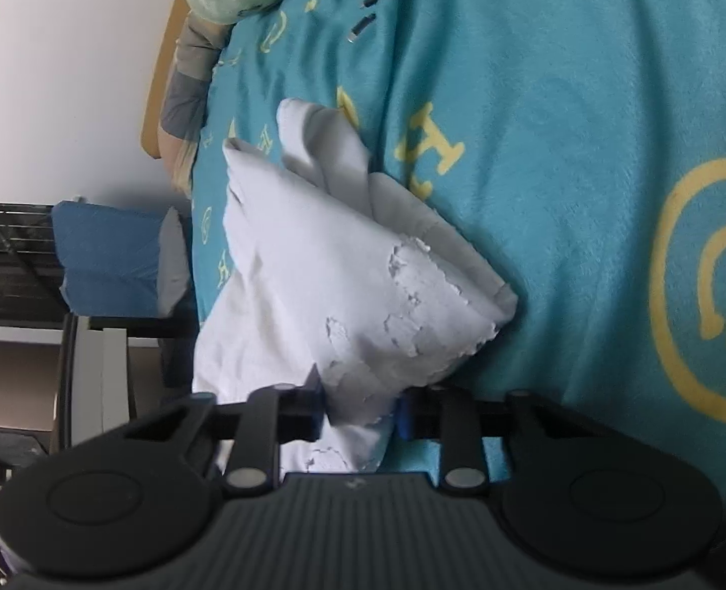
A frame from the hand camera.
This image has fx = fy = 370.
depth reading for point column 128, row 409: 80 cm.
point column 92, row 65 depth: 86 cm.
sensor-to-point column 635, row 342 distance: 10 cm.
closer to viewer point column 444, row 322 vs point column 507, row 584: Point column 507, row 584.
